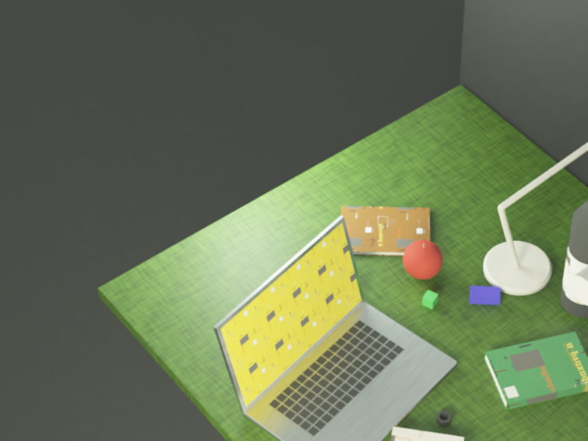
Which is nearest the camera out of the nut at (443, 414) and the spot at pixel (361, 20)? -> the nut at (443, 414)
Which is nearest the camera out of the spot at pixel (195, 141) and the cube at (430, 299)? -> the cube at (430, 299)
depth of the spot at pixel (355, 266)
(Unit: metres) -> 3.17 m
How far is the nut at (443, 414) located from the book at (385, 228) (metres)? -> 0.47 m
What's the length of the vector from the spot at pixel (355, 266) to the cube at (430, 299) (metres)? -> 0.17 m
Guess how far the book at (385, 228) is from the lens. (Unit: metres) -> 3.36 m
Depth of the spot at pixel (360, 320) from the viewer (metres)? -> 3.19 m
